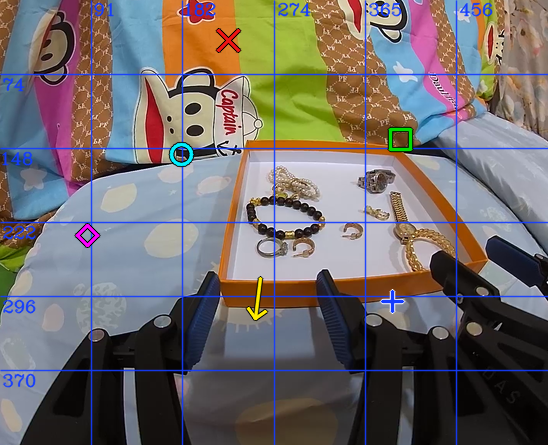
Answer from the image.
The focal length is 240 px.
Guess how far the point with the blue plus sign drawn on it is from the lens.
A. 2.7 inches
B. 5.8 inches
B
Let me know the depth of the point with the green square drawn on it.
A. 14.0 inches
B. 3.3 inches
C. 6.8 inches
A
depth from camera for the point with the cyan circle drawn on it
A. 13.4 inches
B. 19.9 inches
A
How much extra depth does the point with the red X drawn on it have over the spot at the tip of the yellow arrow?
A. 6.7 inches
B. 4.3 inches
A
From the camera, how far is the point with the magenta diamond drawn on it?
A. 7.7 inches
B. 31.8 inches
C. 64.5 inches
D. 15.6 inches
A
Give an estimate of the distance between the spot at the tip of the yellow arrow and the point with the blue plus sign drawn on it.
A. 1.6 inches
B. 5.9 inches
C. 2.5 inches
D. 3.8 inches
D
